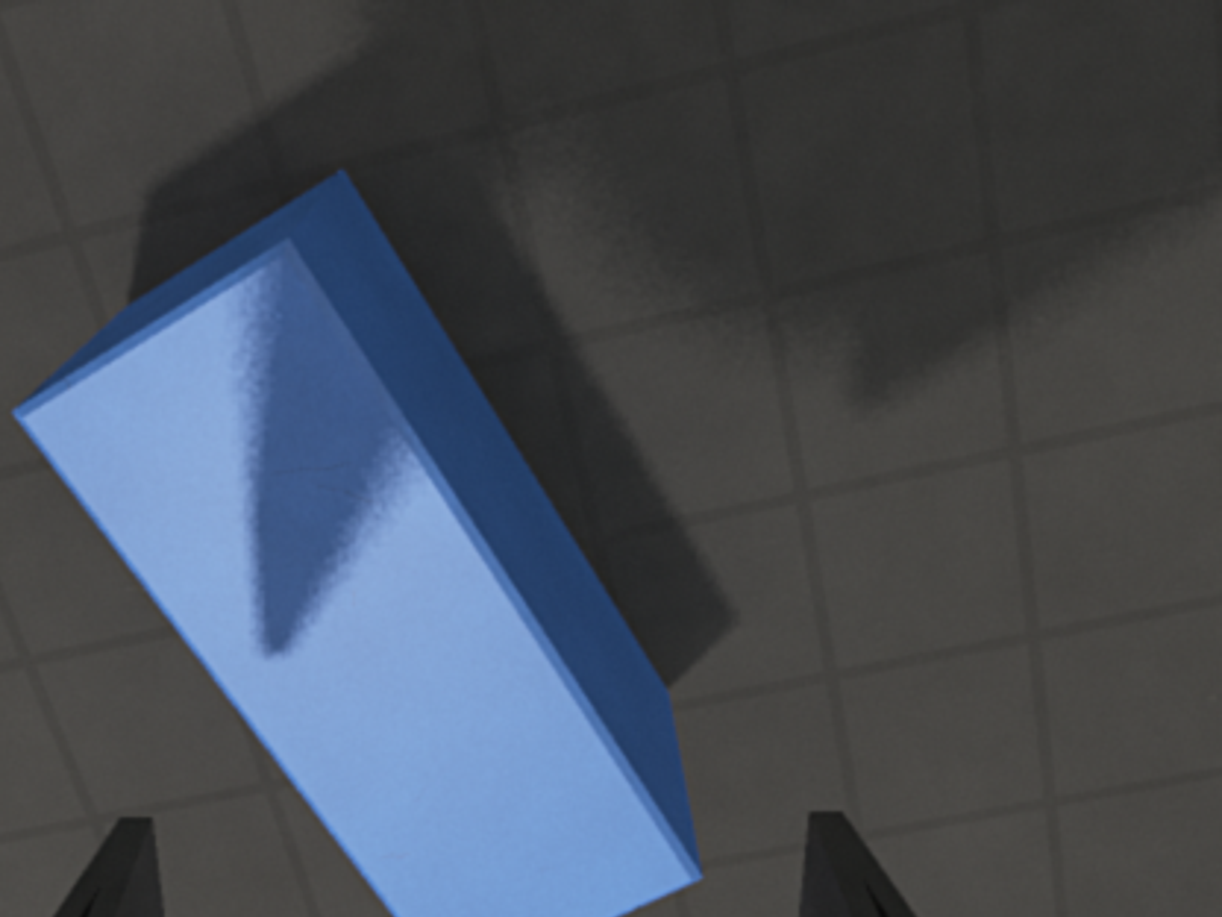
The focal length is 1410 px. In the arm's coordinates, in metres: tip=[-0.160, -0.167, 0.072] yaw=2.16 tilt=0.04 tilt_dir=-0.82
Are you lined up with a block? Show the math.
Block: pixel (380, 586)
Where the gripper would land: (491, 684)
Gap right in the image ~ -0.014 m
Gap up in the image ~ 0.014 m
Image right, in the arm's axes = (cos(yaw), sin(yaw)) = (cos(2.16), sin(2.16)) = (-0.556, 0.831)
Image up, in the arm's axes = (-sin(yaw), cos(yaw)) = (-0.831, -0.556)
Move = gap right * image right + gap up * image up = -0.014 * (-0.556, 0.831) + 0.014 * (-0.831, -0.556) = (-0.004, -0.019) m
New position = tip + move = (-0.160, -0.167) + (-0.004, -0.019) = (-0.164, -0.186) m
Distance to move = sqrt((-0.004)**2 + (-0.019)**2) = 0.019 m
Lined up (within 0.02 m)? 0.019 < 0.02, so yes
